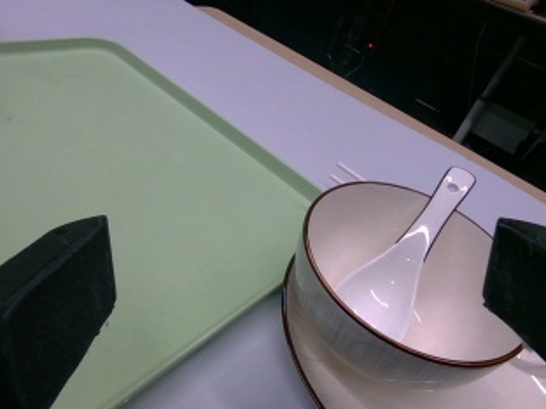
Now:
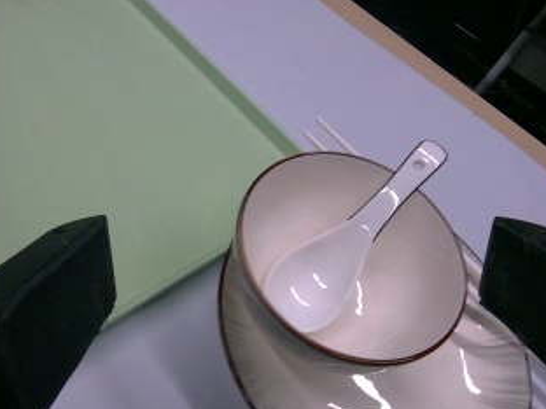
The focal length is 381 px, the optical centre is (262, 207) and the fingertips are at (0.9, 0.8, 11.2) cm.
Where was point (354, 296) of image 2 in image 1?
[414, 320]
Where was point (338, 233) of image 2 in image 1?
[390, 256]
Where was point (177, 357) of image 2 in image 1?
[241, 400]
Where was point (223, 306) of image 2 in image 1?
[290, 336]
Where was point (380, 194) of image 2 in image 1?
[422, 217]
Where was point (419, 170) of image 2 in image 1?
[453, 192]
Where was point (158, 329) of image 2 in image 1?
[218, 372]
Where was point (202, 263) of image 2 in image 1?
[251, 302]
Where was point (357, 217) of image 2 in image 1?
[405, 239]
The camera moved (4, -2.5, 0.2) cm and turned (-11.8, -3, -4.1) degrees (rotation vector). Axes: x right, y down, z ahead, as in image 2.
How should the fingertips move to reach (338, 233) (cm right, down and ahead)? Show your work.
In image 1: (390, 256)
Lens distortion: small
Without the rotation = (390, 256) rotated by (11.8, 3, 4.1) degrees = (410, 187)
Disparity in x = 410 - 338 = 72 px
Pixels from centre = 410 - 262 = 148 px
Depth = (focal length * move right - pixels from centre * move ahead) / disparity = (381 * 4 - 148 * 0.2) / 72 = (1524 - 29.6) / 72 = 1494.4 / 72 = 20.8 cm
Right of the camera = (x - centre x) * depth / focal length = (338 - 262) * 20.8 / 381 = 4.1 cm
Down from the camera = (y - centre y) * depth / focal length = (233 - 207) * 20.8 / 381 = 1.4 cm
Offset = (right, down, depth) - fingertips = (4.1, 1.4, 20.8) - (0.9, 0.8, 11.2) = (3.2, 0.6, 9.6) cm
Would closing now pinch that exact spot? no
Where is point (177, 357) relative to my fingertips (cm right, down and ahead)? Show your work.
In image 1: (241, 400)
Lens distortion: small
Without the rotation = (241, 400) rotated by (11.8, 3, 4.1) degrees = (252, 308)
Disparity in x = 252 - 177 = 75 px
Pixels from centre = 252 - 262 = -10 px
Depth = (focal length * move right - pixels from centre * move ahead) / disparity = (381 * 4 - (-10) * 0.2) / 75 = (1524 - (-2)) / 75 = 1526 / 75 = 20.3 cm
Right of the camera = (x - centre x) * depth / focal length = (177 - 262) * 20.3 / 381 = -4.5 cm
Down from the camera = (y - centre y) * depth / focal length = (357 - 207) * 20.3 / 381 = 8.0 cm
Offset = (right, down, depth) - fingertips = (-4.5, 8.0, 20.3) - (0.9, 0.8, 11.2) = (-5.4, 7.2, 9.1) cm
Would closing now pinch that exact spot? no
